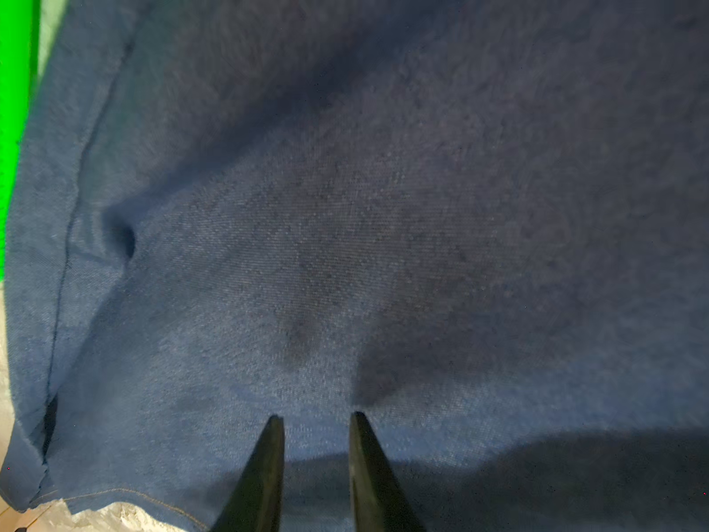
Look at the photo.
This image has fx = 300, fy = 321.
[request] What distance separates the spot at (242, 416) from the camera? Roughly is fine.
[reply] 0.12 m
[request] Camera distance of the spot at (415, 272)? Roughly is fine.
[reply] 0.08 m
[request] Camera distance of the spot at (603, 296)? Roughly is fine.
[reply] 0.07 m
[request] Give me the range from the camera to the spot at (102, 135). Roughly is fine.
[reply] 0.08 m
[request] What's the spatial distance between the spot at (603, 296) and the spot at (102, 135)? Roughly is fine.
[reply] 0.14 m
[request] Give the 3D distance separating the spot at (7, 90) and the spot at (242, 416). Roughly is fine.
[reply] 0.16 m
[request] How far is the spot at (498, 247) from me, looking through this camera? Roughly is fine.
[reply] 0.08 m
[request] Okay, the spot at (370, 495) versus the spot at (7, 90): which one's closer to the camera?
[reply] the spot at (370, 495)
